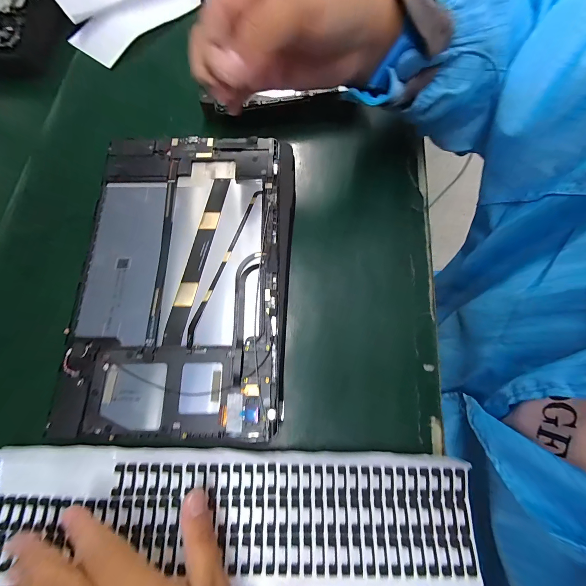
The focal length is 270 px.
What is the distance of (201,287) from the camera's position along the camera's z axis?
20.6 centimetres

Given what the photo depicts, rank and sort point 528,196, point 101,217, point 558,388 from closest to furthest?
point 558,388, point 528,196, point 101,217

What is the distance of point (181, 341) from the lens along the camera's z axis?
19.3 cm

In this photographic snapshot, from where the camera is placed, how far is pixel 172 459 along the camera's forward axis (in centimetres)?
18.8

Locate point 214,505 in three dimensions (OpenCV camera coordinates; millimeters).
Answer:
(-53, 143, 183)

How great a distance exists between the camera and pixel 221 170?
23.4cm

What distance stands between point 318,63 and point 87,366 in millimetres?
244

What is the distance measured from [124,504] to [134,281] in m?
0.151

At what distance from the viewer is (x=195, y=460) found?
188 millimetres

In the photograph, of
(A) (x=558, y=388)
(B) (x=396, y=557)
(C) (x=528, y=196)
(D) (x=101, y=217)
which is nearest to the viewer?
(A) (x=558, y=388)

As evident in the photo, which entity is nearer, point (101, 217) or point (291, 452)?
point (291, 452)

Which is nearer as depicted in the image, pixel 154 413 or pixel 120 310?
pixel 154 413

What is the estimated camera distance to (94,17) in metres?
0.314

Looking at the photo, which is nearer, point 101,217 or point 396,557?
point 396,557

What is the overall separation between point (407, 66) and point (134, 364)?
0.874ft

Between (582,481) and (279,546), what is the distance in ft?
0.561

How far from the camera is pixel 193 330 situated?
0.196 meters

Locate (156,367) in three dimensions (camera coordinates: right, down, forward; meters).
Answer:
(-0.094, 0.052, 0.189)

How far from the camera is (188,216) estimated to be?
22.3 centimetres

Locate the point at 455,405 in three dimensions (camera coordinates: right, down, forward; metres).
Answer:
(0.141, 0.098, 0.237)

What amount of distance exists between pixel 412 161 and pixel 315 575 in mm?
331

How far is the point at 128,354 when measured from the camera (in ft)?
0.628

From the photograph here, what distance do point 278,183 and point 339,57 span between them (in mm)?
92
